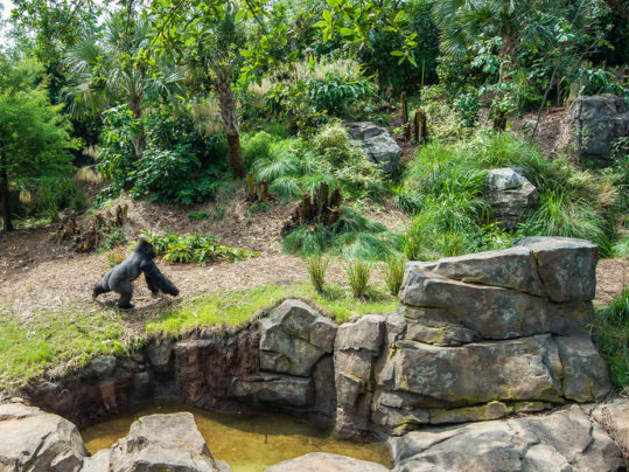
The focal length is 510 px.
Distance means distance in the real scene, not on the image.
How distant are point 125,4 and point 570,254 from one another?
181 inches

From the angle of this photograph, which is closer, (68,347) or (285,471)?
(285,471)

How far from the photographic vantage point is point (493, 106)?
44.0 ft

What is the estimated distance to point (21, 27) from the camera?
12.3 feet

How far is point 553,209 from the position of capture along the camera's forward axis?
923 cm

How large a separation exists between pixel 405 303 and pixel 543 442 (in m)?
1.58

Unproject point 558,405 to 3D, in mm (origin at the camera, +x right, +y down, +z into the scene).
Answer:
(1929, 1492, 5244)

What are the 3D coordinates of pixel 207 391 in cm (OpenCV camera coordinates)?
(-134, 187, 595)

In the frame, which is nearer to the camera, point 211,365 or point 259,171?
point 211,365

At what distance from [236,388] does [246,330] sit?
0.70 meters

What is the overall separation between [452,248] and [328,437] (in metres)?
3.42

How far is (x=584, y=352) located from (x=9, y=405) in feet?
17.5

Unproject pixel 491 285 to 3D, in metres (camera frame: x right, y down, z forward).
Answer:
(1.49, 0.49, 5.53)

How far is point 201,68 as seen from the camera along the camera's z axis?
9.51m

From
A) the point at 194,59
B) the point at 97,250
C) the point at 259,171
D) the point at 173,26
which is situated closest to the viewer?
the point at 173,26

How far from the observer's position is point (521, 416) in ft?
16.8

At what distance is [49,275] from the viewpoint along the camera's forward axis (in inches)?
293

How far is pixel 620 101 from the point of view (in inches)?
493

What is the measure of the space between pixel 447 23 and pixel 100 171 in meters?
10.6

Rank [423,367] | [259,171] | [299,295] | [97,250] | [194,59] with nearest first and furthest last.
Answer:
[194,59], [423,367], [299,295], [97,250], [259,171]

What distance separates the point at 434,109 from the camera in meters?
14.5

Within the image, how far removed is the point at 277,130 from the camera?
1311cm

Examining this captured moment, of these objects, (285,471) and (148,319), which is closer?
(285,471)
